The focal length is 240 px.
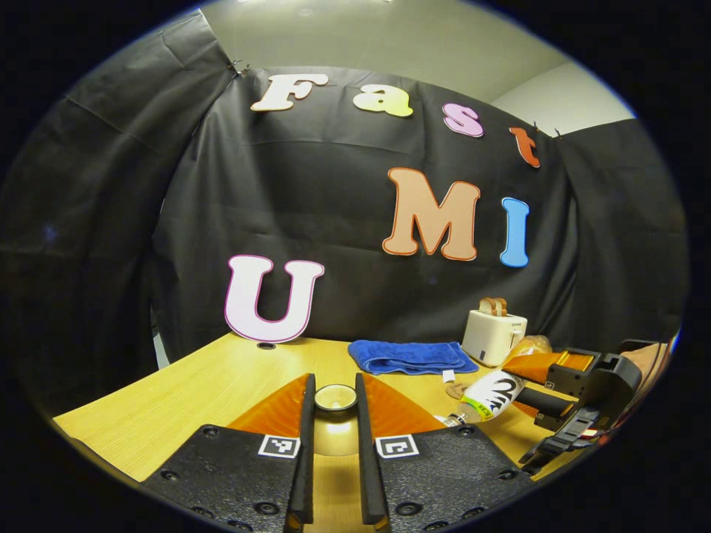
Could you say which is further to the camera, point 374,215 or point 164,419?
point 374,215

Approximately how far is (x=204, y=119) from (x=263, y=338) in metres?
0.909

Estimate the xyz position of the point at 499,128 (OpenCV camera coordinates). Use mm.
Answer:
(705, -743, 787)

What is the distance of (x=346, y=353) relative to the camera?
61.7cm

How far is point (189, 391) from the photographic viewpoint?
26.7 cm

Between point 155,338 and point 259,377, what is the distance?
51.4cm

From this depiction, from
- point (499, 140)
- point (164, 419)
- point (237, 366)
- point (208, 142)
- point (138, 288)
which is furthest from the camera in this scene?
point (499, 140)

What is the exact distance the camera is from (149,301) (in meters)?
0.525

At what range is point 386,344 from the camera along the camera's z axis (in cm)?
63.3

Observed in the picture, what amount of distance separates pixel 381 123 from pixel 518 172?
621mm

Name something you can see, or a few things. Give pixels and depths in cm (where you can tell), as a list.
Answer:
- towel (411,356): 56.5 cm
- white toaster (494,337): 54.4 cm
- coaster (455,390): 40.0 cm
- bottle (489,394)
- round teacup lid (335,400)

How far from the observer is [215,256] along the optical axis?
25.38 inches

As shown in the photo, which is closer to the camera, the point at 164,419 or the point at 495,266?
the point at 164,419

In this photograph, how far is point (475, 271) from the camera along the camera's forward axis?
28.94 inches

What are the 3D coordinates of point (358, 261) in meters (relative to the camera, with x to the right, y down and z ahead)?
(0.010, -0.017, 0.713)

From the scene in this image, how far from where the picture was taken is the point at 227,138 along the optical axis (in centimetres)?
64.9

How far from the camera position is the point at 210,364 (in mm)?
395

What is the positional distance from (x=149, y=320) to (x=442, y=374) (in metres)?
0.871
